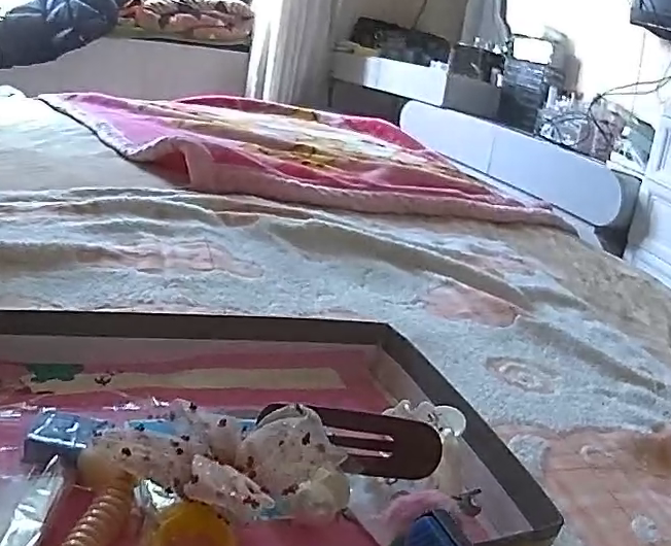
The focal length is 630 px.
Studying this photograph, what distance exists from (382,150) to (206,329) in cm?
109.8

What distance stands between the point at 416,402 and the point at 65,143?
2.811 feet

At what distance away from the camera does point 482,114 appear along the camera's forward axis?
2.52 meters

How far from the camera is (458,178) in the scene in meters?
1.22

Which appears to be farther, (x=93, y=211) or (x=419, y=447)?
(x=93, y=211)

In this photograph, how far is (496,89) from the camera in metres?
2.54

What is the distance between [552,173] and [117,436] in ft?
6.40

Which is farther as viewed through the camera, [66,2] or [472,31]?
[472,31]

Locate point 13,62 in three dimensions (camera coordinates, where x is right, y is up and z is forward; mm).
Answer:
(-1329, 963, 2406)

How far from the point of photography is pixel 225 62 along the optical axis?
290.1 centimetres

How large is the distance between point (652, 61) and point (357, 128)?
1.17m

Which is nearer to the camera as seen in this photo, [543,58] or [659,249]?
[659,249]

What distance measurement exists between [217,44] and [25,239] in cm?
252.7

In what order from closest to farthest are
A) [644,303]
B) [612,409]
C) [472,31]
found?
[612,409], [644,303], [472,31]

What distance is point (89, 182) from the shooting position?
2.634 feet

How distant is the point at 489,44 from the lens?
272.3 cm

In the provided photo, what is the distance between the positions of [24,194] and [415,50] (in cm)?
267.7

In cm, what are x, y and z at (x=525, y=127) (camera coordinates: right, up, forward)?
(78.2, 57.7, 242.2)

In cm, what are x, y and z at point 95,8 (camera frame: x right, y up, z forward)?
(-99.7, 122.2, 254.7)

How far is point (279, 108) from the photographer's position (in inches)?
72.49

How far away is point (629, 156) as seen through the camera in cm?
184.9

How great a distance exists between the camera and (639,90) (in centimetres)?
203.8

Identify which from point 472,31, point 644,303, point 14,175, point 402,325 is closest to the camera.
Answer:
point 402,325
